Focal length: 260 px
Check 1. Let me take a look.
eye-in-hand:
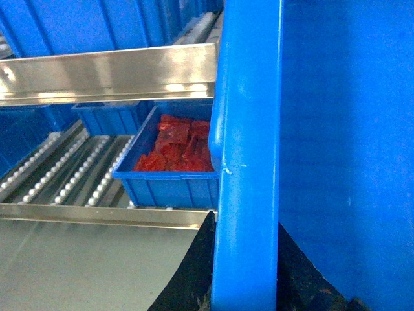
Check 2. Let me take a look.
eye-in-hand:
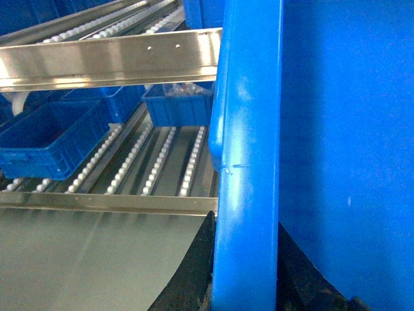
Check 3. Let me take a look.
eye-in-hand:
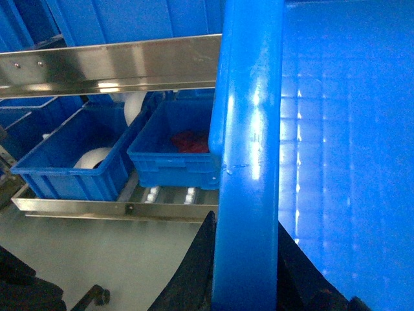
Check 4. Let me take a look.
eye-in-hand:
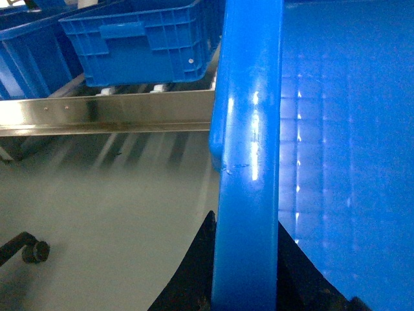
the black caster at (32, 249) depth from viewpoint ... 0.825 m
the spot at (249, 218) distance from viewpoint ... 0.067 m
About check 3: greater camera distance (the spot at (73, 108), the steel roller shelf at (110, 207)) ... the spot at (73, 108)
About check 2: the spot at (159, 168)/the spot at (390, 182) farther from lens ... the spot at (159, 168)
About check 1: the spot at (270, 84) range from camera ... 0.071 m
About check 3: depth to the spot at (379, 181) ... 0.213 m
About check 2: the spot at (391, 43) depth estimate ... 0.237 m
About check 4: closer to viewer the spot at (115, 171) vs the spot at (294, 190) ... the spot at (294, 190)
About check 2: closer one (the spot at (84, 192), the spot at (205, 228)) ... the spot at (205, 228)
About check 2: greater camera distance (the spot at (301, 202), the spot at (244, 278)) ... the spot at (301, 202)
